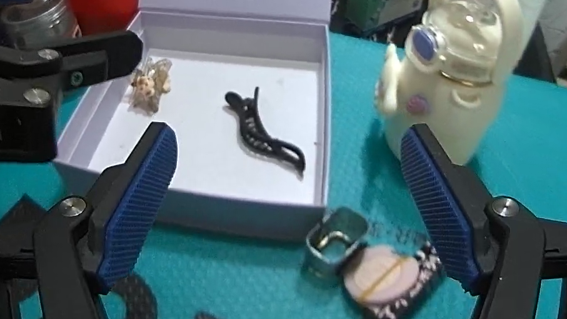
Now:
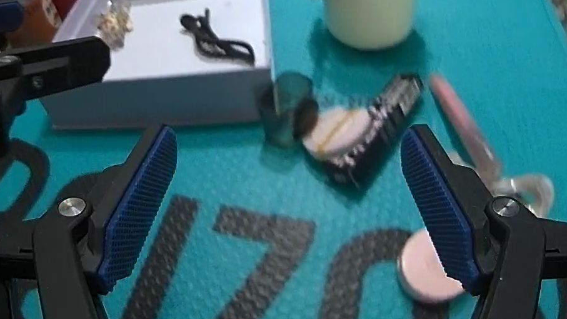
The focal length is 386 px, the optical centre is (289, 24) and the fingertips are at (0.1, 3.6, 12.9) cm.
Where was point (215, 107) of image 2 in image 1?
[254, 221]
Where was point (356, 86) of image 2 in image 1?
[406, 215]
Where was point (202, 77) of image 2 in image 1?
[250, 202]
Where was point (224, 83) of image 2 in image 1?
[272, 209]
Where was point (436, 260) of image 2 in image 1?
out of view
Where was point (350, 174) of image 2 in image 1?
out of view
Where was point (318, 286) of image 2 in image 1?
out of view
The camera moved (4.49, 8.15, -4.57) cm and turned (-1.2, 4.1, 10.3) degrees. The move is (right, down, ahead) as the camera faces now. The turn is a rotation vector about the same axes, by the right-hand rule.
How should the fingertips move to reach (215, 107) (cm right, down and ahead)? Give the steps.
In image 1: (254, 221)
Lens distortion: too large to triangulate
Depth by eye ≈ 31.0 cm
Right of the camera ≈ -6.1 cm
Down from the camera ≈ 6.9 cm
From the fingertips = (right, down, depth) - fingertips = (-6.1, 6.9, 31.0) - (0.1, 3.6, 12.9) = (-6.2, 3.3, 18.1) cm
If I closed now, would that point be between the fingertips? no
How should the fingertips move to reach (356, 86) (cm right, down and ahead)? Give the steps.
In image 1: (406, 215)
Lens distortion: too large to triangulate
Depth by eye ≈ 34.6 cm
Right of the camera ≈ 6.1 cm
Down from the camera ≈ 5.7 cm
From the fingertips = (right, down, depth) - fingertips = (6.1, 5.7, 34.6) - (0.1, 3.6, 12.9) = (6.0, 2.1, 21.7) cm
If I closed now, would that point be between the fingertips? no
